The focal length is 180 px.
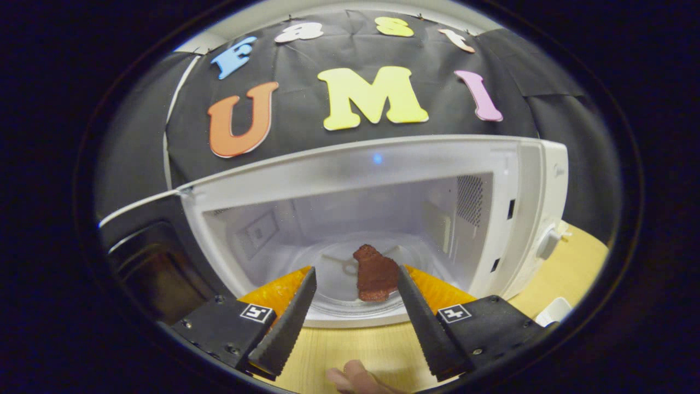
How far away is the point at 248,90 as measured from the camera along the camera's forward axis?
0.398m

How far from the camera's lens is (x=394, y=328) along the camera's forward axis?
0.560 ft

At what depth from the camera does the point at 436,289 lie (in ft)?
0.316

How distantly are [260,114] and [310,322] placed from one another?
2.015 ft

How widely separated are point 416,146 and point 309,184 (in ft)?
0.310

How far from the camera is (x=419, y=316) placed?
0.076m

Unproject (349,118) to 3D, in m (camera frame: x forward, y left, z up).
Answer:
(0.488, 0.007, 0.290)

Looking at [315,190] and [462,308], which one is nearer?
[462,308]

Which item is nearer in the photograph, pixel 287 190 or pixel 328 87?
pixel 287 190

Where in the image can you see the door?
(147, 263)

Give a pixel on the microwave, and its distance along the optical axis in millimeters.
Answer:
(383,169), 134 millimeters

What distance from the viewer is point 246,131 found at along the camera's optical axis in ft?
1.465

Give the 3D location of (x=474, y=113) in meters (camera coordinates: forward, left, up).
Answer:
(0.471, -0.486, 0.389)

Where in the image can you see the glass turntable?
(339, 284)

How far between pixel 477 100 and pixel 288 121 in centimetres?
73.3

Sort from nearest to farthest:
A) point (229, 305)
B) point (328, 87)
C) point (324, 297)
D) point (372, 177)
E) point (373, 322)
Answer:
point (229, 305) < point (372, 177) < point (373, 322) < point (324, 297) < point (328, 87)

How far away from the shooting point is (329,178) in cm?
13.7

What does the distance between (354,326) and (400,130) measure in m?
0.576

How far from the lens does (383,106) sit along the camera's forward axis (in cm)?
48.5

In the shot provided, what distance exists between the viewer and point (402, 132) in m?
0.506
